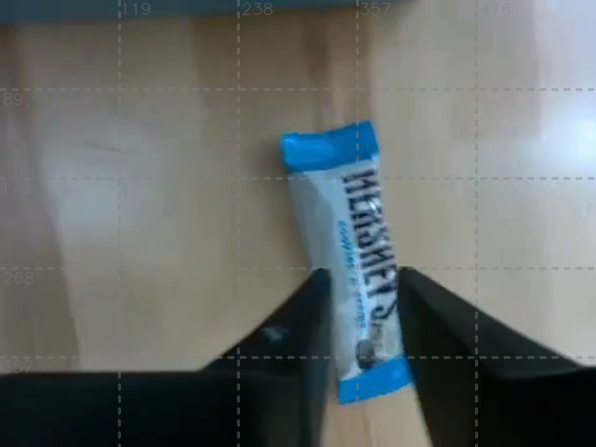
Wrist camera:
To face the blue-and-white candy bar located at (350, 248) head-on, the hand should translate 6 mm to the left and 2 mm up.
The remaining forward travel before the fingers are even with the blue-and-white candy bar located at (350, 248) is 23 mm.
